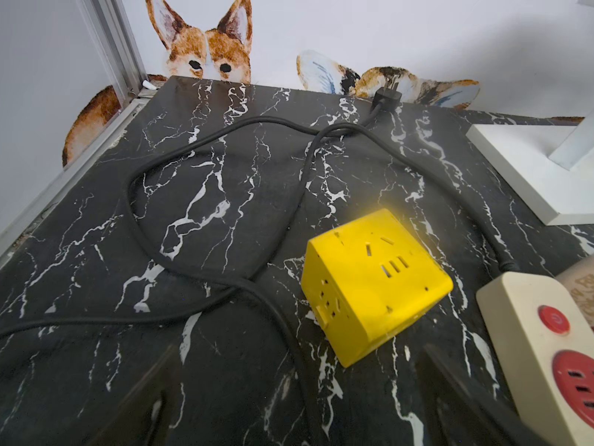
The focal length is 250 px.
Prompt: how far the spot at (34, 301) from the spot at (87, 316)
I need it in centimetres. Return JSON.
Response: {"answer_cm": 4.6}

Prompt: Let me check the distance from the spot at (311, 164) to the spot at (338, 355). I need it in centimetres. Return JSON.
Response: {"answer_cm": 18.2}

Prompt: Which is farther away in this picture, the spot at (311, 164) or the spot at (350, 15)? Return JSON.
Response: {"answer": "spot at (350, 15)"}

